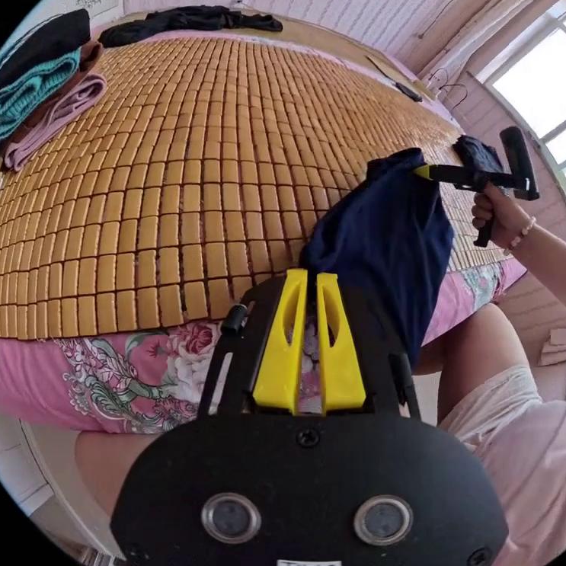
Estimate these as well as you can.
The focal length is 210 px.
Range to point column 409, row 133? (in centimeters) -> 49.5 centimeters.
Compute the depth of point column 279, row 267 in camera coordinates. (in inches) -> 9.9 inches.
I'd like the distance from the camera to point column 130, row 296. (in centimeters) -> 19.6 centimeters.
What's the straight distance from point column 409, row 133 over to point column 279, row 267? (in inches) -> 25.5 inches.
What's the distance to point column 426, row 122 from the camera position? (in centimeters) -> 60.9 centimeters.
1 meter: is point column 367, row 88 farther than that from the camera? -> No.
